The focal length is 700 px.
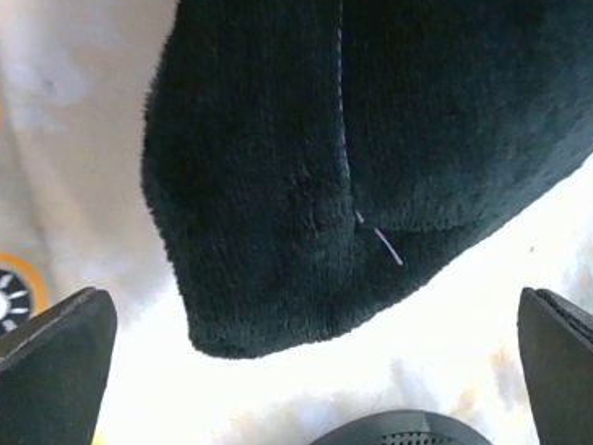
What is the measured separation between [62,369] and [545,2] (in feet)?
0.344

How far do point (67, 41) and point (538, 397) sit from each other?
147 mm

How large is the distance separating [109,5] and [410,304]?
153 millimetres

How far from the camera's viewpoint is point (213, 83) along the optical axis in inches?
5.27

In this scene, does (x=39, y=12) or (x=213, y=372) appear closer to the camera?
(x=39, y=12)

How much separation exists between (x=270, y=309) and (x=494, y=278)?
171mm

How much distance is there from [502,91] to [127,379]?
13.3 centimetres

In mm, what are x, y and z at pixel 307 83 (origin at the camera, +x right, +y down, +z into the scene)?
(2, -27, 134)

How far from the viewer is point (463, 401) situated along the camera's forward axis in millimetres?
292

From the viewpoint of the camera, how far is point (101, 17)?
0.197 m

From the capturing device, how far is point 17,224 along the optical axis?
18.1cm

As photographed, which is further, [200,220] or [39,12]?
[39,12]

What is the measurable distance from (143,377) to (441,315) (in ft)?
0.421

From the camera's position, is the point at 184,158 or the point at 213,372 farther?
the point at 213,372

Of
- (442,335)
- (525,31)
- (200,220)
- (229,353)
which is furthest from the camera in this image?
(442,335)

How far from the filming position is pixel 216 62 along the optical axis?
133mm

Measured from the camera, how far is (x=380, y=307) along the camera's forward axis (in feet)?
0.554

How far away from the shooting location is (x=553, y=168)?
148mm

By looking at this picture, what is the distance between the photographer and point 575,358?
0.115 m

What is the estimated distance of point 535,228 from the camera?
1.054 feet

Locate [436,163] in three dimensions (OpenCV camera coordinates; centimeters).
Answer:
(2.7, -1.2, 13.7)

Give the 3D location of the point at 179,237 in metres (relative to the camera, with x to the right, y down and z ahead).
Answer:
(-0.025, 0.003, 0.149)

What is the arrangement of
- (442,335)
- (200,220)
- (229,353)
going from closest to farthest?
(200,220) < (229,353) < (442,335)
